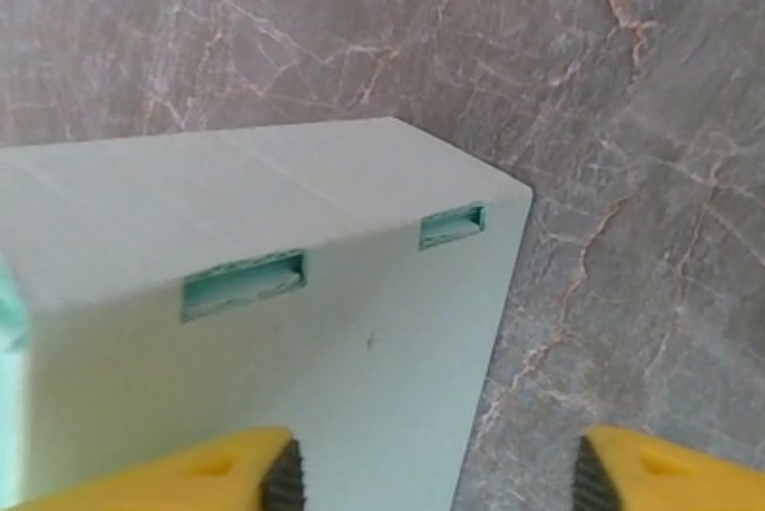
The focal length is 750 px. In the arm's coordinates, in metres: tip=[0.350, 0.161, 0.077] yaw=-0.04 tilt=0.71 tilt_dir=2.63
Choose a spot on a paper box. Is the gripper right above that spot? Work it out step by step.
Paper box: pixel (60, 314)
Spot straight below the gripper: (637, 325)
Error right in the picture ≈ -0.022 m
Error up in the picture ≈ 0.023 m
Picture right, in the arm's axes = (cos(yaw), sin(yaw)) = (cos(-0.04), sin(-0.04)) = (0.999, -0.040)
Picture up, in the arm's axes = (-sin(yaw), cos(yaw)) = (0.040, 0.999)
Move = error right · picture right + error up · picture up = -0.022 · (0.999, -0.040) + 0.023 · (0.040, 0.999) = (-0.021, 0.024) m
Goal = tip + move = (0.350, 0.161) + (-0.021, 0.024) = (0.329, 0.185) m
Length of the move = √((-0.021)² + 0.024²) = 0.032 m
Lined up (within 0.02 m)? 0.032 ≥ 0.02, so no
